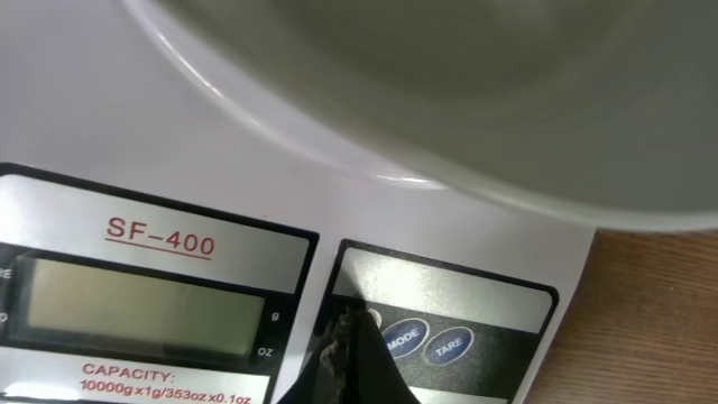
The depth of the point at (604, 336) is 141 mm.
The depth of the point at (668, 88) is 88 mm.
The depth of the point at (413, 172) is 88 mm.
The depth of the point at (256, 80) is 77 mm.
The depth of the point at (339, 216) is 90 mm.
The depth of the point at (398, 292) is 98 mm.
